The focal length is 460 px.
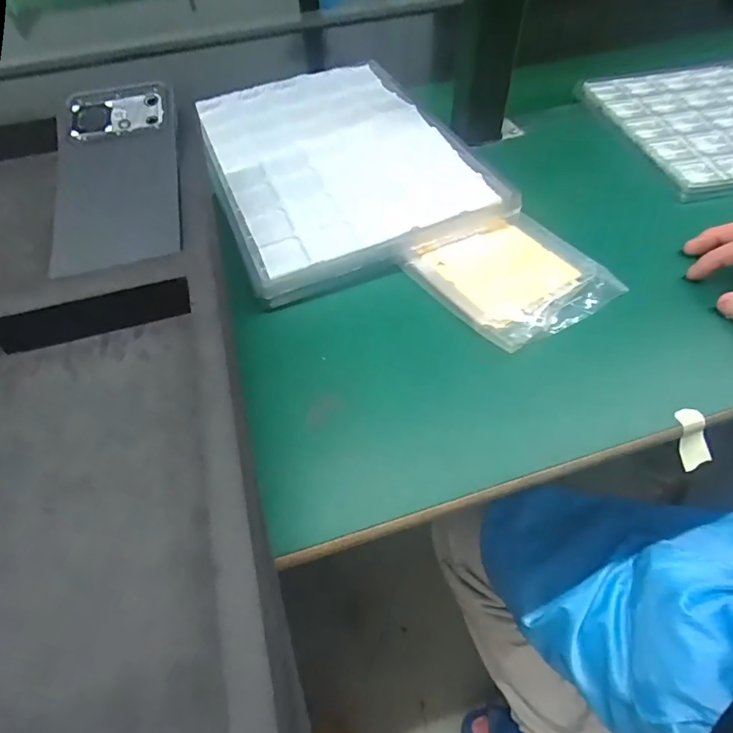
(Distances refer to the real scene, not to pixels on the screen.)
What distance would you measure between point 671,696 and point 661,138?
51.2cm

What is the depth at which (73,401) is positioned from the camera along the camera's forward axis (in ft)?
0.711

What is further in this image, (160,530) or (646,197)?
(646,197)

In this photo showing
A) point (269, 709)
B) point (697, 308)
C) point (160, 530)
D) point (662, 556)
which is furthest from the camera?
point (662, 556)

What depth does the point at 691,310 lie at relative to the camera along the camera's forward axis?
348 mm

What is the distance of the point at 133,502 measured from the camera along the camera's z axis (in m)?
0.186

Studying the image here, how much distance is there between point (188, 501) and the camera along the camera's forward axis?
0.607 feet

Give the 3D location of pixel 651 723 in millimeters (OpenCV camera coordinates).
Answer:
(232, 291, 377)

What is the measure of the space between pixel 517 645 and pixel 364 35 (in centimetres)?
97.9

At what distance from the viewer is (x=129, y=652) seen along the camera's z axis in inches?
6.12

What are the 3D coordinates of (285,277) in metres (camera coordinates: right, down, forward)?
(-0.060, -0.066, 0.346)

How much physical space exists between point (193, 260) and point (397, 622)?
87.1 centimetres

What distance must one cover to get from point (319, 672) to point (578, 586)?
570mm

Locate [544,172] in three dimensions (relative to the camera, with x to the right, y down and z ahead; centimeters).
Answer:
(19.5, -21.3, 50.9)

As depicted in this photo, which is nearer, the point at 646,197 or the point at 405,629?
the point at 646,197

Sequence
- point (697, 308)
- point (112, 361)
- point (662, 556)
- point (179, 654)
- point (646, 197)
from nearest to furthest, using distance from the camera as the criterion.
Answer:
point (179, 654)
point (112, 361)
point (697, 308)
point (662, 556)
point (646, 197)

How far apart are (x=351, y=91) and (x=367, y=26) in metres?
0.391

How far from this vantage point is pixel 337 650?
0.845m

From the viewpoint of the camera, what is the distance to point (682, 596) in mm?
380

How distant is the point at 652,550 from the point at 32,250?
54.8cm

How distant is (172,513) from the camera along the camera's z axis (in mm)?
183

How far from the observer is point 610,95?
53.3cm

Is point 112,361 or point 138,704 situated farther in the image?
point 112,361
